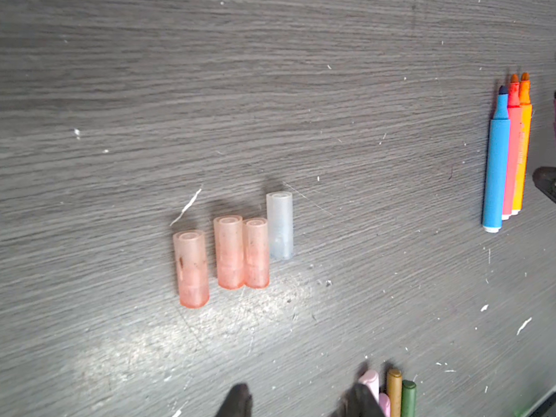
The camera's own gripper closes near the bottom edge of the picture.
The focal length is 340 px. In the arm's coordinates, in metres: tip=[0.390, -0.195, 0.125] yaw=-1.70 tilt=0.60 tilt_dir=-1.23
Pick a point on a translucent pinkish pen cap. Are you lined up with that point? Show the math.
Translucent pinkish pen cap: pixel (190, 242)
Where the gripper would land if it went straight down: (189, 277)
Offset right in the image ≈ 0.001 m
Offset up in the image ≈ 0.018 m
Image right, in the arm's axes = (cos(yaw), sin(yaw)) = (cos(-1.70), sin(-1.70)) = (-0.129, -0.992)
Image up, in the arm's axes = (-sin(yaw), cos(yaw)) = (0.992, -0.129)
Move = offset right * image right + offset up * image up = 0.001 * (-0.129, -0.992) + 0.018 * (0.992, -0.129) = (0.018, -0.003) m
New position = tip + move = (0.390, -0.195) + (0.018, -0.003) = (0.408, -0.198) m
Length of the move = sqrt(0.018^2 + (-0.003)^2) = 0.018 m
Lined up (within 0.02 m)? 0.018 < 0.02, so yes
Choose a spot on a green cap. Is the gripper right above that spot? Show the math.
Green cap: pixel (409, 389)
Where the gripper would land if it went straight down: (189, 277)
Offset right in the image ≈ 0.179 m
Offset up in the image ≈ -0.135 m
Image right, in the arm's axes = (cos(yaw), sin(yaw)) = (cos(-1.70), sin(-1.70)) = (-0.129, -0.992)
Image up, in the arm's axes = (-sin(yaw), cos(yaw)) = (0.992, -0.129)
Move = offset right * image right + offset up * image up = 0.179 * (-0.129, -0.992) + (-0.135) * (0.992, -0.129) = (-0.157, -0.160) m
New position = tip + move = (0.390, -0.195) + (-0.157, -0.160) = (0.233, -0.355) m
Length of the move = sqrt((-0.157)^2 + (-0.160)^2) = 0.224 m
Lined up (within 0.02 m)? 0.224 >= 0.02, so no
